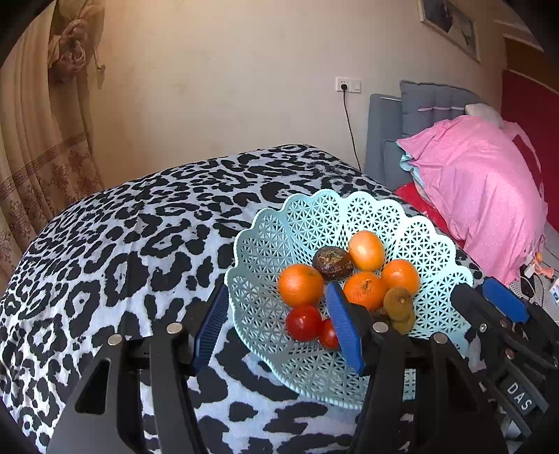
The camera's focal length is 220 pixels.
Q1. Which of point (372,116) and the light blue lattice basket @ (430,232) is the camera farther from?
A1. Point (372,116) is the farther one.

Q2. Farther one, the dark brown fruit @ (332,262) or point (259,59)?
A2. Point (259,59) is the more distant one.

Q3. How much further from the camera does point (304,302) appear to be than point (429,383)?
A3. Point (304,302) is farther by 0.120m.

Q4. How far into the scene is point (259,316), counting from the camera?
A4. Maybe 0.142m.

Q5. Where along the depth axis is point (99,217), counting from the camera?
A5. 0.297m, roughly.

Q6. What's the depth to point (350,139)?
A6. Somewhere near 1.231m.

